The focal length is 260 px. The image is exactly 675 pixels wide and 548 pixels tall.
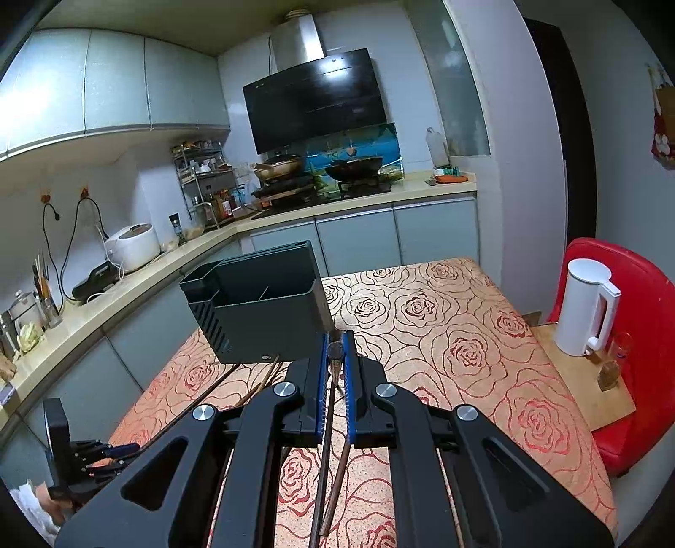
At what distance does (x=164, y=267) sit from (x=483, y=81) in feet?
4.279

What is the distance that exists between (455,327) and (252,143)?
5.823 feet

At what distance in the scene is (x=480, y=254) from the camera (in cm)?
107.7

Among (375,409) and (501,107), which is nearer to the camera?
(375,409)

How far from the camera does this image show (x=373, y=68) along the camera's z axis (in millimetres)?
1145

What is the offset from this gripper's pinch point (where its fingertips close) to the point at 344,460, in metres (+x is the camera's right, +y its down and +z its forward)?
(0.008, 0.150, 0.086)

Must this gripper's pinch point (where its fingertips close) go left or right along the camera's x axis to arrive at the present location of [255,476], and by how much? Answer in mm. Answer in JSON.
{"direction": "left", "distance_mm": 17}

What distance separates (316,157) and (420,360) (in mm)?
1552

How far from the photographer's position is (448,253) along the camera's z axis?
1120 mm

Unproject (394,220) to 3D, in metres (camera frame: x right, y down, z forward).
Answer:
(0.260, -0.248, 1.109)

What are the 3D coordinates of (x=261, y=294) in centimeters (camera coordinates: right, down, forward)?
(-11.4, 2.7, 38.9)

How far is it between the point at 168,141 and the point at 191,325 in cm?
114.1

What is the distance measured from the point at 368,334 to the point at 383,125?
57.01 inches

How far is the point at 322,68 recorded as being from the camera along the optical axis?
1.186 m

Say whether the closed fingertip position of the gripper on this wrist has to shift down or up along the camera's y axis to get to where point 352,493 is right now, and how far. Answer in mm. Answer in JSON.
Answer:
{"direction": "down", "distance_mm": 166}

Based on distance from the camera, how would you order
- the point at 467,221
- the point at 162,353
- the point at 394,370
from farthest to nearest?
the point at 467,221 > the point at 162,353 > the point at 394,370

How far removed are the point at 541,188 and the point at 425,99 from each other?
1.003m

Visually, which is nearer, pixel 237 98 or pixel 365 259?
pixel 365 259

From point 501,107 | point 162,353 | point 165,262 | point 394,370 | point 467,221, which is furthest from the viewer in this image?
point 467,221

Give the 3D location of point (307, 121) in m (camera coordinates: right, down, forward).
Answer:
(-0.169, -0.939, 1.365)

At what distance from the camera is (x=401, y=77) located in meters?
1.228

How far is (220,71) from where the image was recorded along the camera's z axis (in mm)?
1362

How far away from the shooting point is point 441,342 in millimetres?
345

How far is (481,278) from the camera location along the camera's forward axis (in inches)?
18.51

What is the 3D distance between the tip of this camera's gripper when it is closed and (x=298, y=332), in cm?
24.1

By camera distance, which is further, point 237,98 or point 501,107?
point 237,98

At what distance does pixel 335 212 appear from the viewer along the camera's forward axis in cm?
115.5
